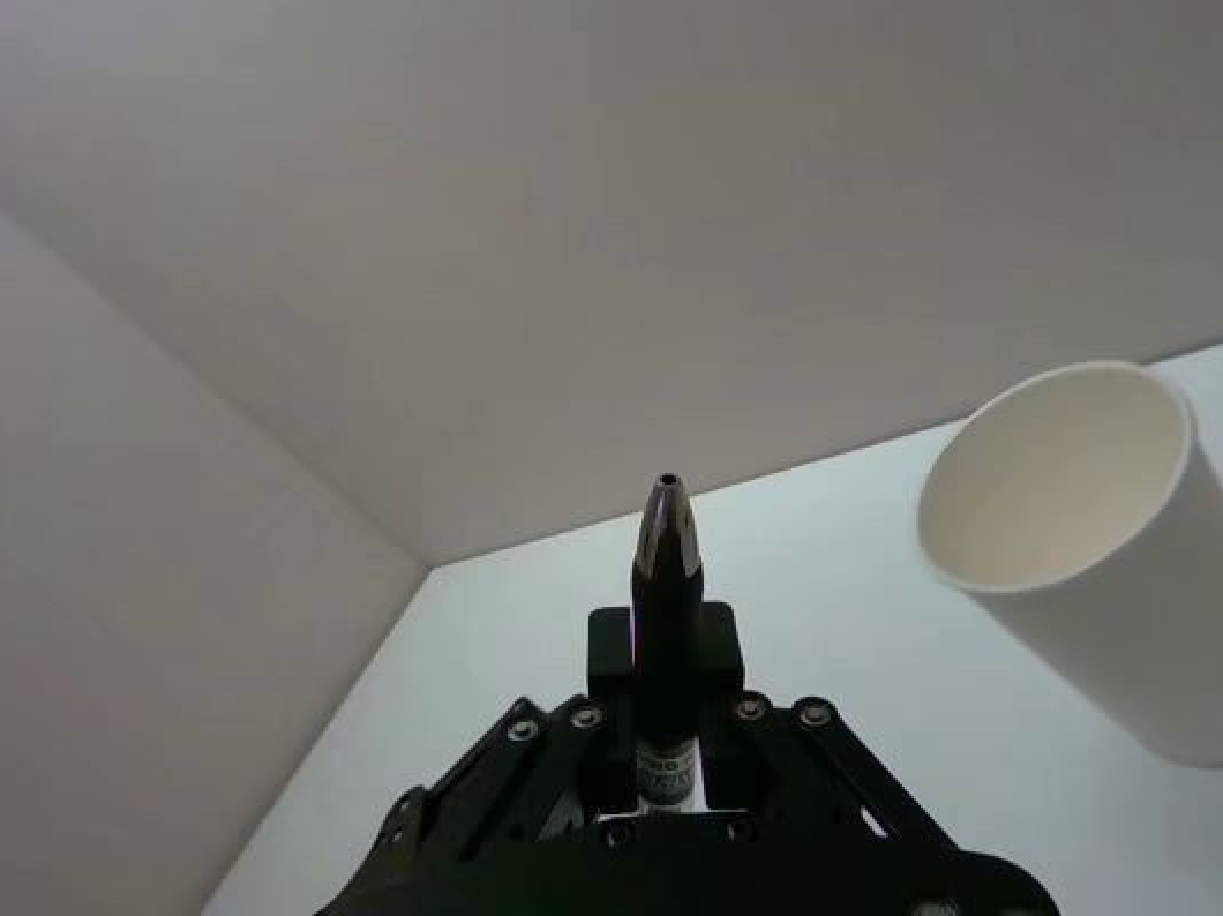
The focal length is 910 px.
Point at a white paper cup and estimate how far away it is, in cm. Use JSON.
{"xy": [1076, 513], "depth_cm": 31.0}
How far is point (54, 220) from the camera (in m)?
0.72
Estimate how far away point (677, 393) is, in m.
0.58
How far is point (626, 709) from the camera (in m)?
0.15
